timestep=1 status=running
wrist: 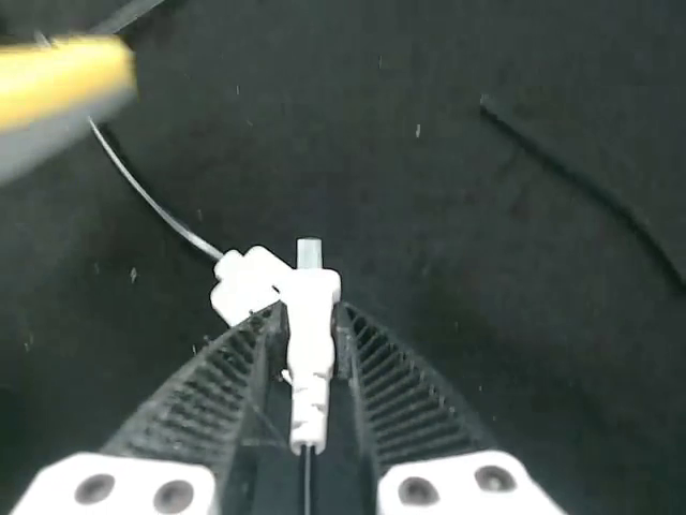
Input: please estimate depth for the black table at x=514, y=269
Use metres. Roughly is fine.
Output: 0.19
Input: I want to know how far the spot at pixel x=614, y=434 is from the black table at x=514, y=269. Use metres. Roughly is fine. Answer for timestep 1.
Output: 0.07
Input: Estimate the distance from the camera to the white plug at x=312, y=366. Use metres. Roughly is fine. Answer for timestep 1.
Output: 0.12
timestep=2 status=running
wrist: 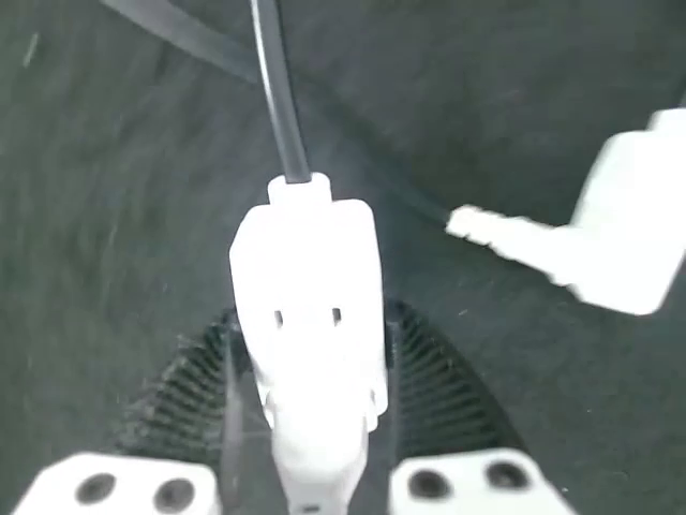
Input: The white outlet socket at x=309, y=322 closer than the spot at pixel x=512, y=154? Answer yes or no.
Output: Yes
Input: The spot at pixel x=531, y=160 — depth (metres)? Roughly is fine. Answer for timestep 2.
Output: 0.15
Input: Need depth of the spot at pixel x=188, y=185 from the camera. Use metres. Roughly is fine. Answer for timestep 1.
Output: 0.20
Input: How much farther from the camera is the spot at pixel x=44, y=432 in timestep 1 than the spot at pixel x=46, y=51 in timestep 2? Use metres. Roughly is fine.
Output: 0.04
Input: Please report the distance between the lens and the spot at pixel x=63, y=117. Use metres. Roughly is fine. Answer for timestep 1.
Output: 0.10
